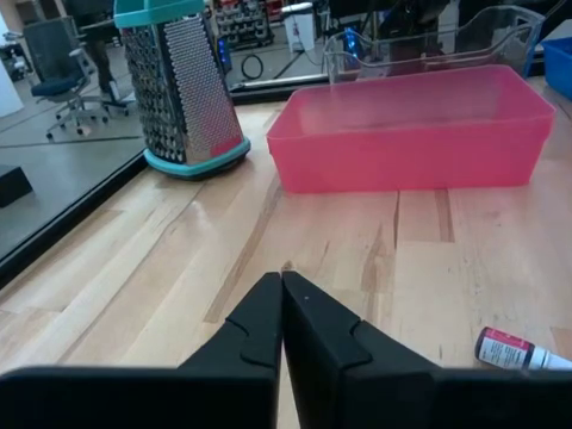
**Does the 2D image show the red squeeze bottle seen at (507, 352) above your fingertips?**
No.

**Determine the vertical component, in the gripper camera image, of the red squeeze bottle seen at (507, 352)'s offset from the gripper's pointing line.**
That's 3.1 in down, gripper frame.

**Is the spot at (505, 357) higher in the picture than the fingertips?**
No.

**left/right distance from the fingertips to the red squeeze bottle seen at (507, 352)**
Maybe 5.0 in to the right.

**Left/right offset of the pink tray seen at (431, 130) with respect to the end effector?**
6.0 in to the right.

